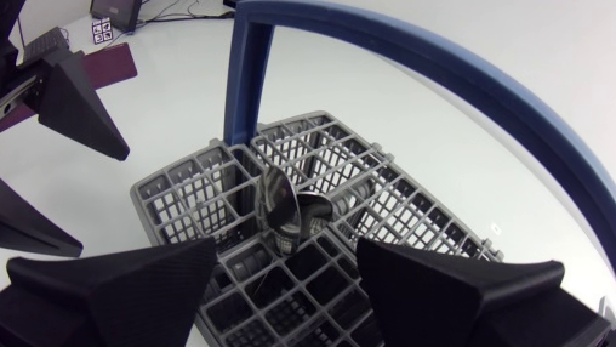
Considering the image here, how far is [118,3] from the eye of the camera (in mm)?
597

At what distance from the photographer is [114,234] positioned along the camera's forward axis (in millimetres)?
221

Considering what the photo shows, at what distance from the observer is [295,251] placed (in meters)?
0.121

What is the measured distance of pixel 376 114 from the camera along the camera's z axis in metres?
0.456

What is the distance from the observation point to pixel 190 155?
0.484ft

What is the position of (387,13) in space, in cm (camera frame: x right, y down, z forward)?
(21.0, -40.8, 60.4)

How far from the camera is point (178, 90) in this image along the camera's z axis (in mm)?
415

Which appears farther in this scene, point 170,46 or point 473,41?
point 170,46

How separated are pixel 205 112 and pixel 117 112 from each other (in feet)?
0.496

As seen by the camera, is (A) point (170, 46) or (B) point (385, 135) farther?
(A) point (170, 46)

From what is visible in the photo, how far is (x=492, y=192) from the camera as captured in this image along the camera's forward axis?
37.2cm

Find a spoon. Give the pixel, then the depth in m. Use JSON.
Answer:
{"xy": [280, 202], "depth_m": 0.114}

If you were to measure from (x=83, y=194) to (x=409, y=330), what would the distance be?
33.6cm

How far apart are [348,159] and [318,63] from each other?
17.91 inches

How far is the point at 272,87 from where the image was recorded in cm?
45.7

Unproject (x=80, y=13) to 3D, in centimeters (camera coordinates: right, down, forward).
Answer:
(-168.2, -121.6, 126.9)

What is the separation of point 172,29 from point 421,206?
787 mm

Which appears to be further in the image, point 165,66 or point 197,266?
point 165,66
